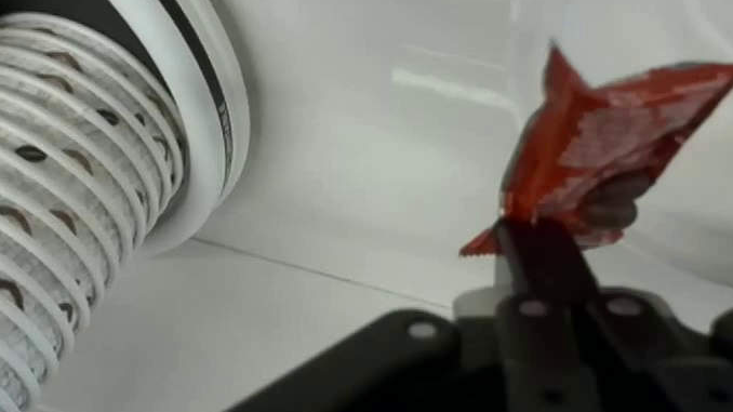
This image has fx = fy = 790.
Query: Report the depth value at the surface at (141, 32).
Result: 10.2 in
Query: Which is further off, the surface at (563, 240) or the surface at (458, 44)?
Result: the surface at (458, 44)
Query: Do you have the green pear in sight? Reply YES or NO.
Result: NO
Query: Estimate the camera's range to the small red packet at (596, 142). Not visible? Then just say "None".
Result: 5.7 in
